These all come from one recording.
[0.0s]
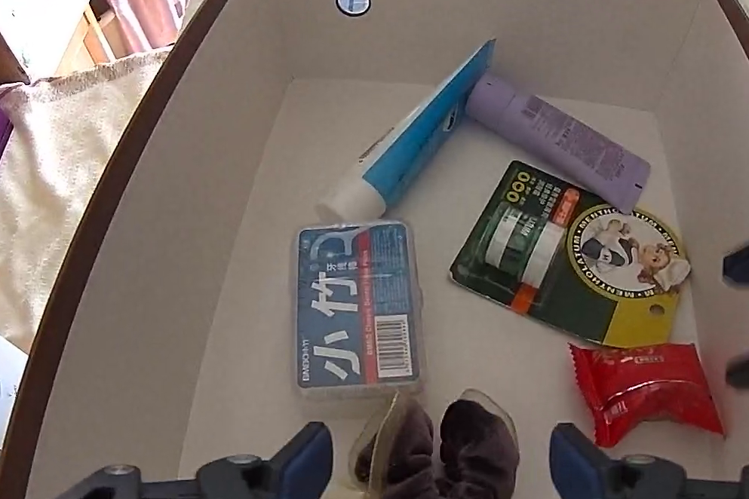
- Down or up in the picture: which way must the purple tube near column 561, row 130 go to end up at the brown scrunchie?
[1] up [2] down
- 2
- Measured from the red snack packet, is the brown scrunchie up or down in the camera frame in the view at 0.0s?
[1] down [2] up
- 1
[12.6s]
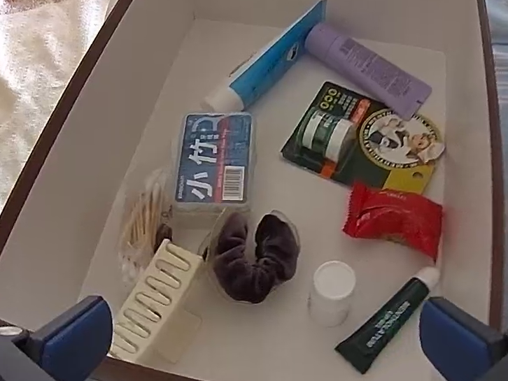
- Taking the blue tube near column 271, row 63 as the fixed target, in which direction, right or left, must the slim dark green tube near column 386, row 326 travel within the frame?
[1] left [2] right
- 1
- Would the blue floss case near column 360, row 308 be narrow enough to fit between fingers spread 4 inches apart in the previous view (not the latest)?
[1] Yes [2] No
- 1
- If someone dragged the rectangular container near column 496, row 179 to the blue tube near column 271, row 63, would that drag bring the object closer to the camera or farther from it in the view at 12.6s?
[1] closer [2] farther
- 2
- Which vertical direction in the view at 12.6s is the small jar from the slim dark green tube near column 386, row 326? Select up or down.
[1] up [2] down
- 1
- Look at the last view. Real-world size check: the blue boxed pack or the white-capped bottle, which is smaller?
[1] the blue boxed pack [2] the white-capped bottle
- 2
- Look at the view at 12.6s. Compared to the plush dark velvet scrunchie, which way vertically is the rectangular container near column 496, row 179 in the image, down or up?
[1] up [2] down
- 1
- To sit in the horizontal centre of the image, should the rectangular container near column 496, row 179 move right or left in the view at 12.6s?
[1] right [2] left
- 2
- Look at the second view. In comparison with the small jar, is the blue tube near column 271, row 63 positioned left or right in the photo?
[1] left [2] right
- 1
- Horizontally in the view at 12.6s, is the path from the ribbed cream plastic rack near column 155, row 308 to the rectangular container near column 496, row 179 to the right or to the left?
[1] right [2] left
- 1
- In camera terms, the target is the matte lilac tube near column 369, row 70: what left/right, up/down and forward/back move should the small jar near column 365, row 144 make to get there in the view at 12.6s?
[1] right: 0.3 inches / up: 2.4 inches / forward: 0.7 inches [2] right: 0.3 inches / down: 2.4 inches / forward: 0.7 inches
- 1
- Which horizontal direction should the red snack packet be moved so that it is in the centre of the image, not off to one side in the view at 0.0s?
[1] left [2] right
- 1
